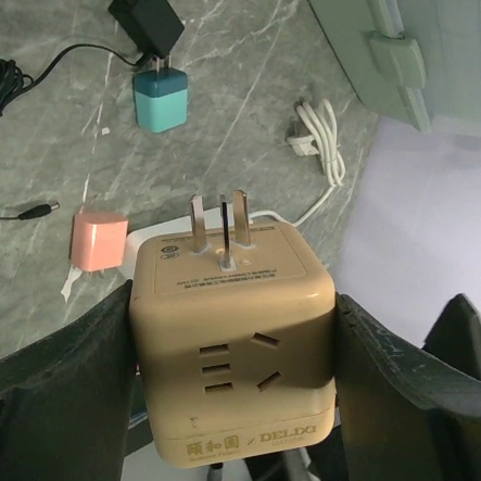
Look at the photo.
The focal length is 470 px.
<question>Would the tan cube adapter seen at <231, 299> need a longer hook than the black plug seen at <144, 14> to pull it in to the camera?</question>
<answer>No</answer>
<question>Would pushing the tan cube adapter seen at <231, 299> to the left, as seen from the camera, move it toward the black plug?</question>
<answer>Yes</answer>
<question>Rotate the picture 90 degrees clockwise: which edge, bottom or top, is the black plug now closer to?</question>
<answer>Top</answer>
